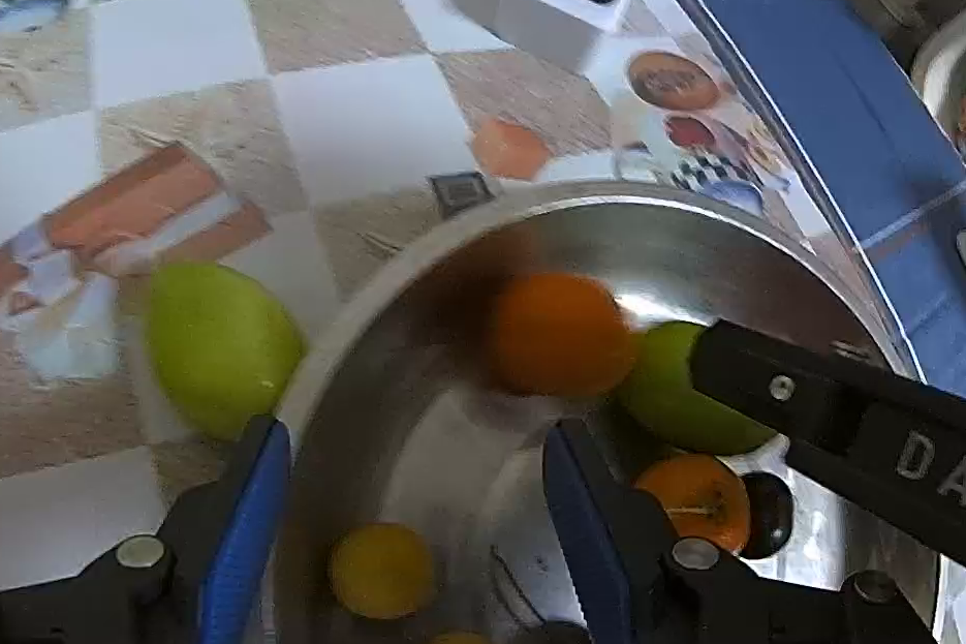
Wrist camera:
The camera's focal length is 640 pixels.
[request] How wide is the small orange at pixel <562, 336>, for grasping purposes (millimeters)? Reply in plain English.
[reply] Roughly 37 millimeters.
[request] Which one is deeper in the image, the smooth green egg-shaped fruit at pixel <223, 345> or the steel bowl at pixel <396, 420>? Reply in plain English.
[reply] the steel bowl
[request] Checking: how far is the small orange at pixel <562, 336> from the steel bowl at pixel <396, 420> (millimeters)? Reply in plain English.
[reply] About 51 millimeters apart.
